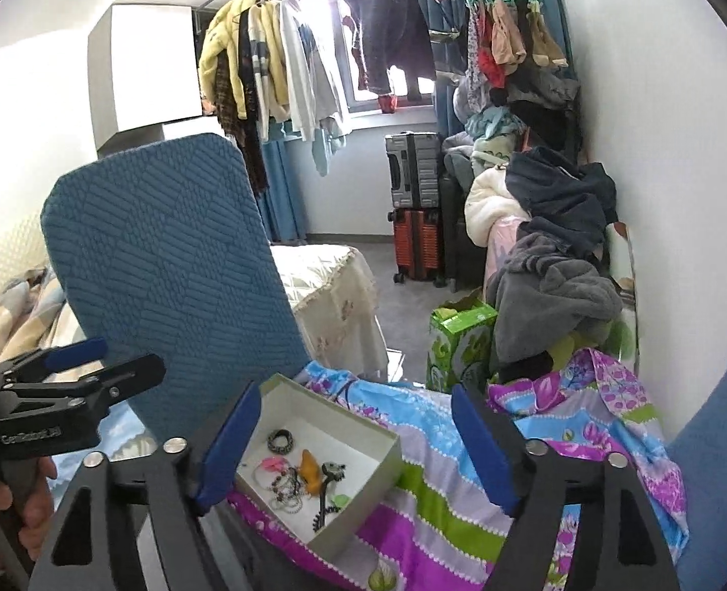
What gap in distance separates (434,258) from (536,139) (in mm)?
850

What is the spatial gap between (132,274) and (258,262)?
22.4cm

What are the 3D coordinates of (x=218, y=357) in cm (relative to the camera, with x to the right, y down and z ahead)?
(-22.5, 9.6, 43.7)

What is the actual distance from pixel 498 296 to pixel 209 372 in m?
0.766

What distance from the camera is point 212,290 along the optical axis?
427 mm

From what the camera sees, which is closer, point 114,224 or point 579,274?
point 114,224

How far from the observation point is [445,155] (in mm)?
1384

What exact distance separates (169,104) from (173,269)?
2051mm

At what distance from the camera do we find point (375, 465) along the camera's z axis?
16.71 inches

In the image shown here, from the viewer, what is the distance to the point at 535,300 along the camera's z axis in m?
0.639

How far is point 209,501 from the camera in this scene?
61mm

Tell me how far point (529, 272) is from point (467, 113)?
1104 mm

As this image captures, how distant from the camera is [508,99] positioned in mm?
1020

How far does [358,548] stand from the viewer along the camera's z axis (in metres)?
0.304

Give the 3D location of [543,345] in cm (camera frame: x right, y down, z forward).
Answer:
(41.4, 11.1, 61.6)

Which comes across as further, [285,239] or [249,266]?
[285,239]

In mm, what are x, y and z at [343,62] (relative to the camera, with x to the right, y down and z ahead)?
(-130, -1697, 1778)

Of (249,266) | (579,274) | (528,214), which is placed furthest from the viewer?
(528,214)

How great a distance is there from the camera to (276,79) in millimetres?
1095

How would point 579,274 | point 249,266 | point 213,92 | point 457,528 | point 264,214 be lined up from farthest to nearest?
point 264,214
point 213,92
point 579,274
point 249,266
point 457,528

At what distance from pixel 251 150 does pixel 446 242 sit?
3.876ft

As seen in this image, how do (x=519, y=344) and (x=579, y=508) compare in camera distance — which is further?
(x=519, y=344)

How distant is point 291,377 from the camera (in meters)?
0.586
